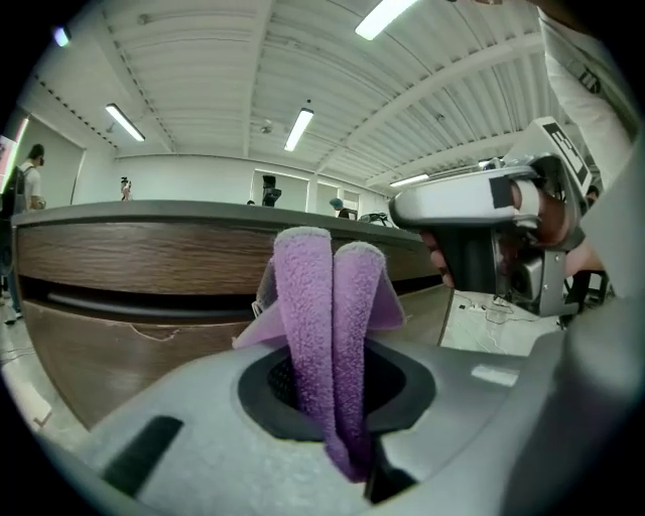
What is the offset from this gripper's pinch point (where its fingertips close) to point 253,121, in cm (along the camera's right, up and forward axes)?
(-136.7, 251.2, 199.5)

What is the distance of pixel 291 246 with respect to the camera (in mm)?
62

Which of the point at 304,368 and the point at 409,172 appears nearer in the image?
the point at 304,368

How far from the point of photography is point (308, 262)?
2.45 inches

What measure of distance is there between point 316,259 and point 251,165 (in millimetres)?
4456

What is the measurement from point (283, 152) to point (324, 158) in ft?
3.39

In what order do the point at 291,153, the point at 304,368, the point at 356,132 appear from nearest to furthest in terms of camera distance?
1. the point at 304,368
2. the point at 356,132
3. the point at 291,153

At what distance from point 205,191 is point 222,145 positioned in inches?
46.15

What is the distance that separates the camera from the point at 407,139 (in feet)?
7.86

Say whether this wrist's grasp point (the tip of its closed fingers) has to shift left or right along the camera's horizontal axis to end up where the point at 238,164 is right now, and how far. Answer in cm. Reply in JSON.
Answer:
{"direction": "left", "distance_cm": 224.2}

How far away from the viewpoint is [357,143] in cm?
281.5

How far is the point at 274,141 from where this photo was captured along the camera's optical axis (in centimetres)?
281.5

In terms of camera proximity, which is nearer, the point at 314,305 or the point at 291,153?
the point at 314,305

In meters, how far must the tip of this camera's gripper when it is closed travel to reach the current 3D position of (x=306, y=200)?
4.49

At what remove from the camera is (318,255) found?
0.06m

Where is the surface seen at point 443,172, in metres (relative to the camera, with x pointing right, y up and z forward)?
(3.031, 2.128, 3.100)

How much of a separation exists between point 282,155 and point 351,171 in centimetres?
203.6

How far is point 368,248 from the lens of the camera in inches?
2.55

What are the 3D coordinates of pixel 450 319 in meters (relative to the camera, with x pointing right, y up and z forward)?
(1.438, -0.763, 1.401)

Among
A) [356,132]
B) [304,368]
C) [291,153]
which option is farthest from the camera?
[291,153]

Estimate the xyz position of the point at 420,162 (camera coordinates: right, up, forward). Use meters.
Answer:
(2.261, 2.226, 3.015)

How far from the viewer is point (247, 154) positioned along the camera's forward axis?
299.3 centimetres

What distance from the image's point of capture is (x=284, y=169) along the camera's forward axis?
149.00 inches

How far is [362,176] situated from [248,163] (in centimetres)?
334.9

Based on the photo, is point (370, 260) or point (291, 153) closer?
point (370, 260)

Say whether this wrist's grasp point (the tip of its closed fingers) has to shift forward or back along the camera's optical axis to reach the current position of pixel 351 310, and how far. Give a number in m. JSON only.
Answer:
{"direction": "back", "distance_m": 0.046}

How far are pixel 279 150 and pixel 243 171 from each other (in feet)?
3.48
